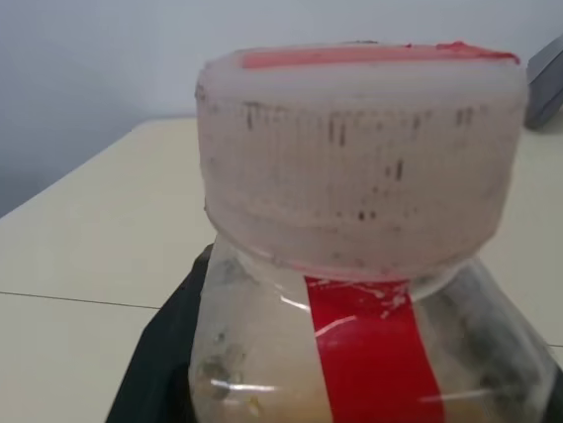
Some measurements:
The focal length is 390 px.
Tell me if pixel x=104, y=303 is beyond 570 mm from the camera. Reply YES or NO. NO
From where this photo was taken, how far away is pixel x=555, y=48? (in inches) Approximately 14.0 in.
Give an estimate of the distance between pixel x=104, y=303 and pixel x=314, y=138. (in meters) Approximately 0.245 m.
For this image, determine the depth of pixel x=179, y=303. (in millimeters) Pixel x=179, y=303 sits about 70 mm away.
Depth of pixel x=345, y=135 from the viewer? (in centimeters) I'd say 8.1 cm.
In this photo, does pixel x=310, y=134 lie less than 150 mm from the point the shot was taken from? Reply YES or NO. YES
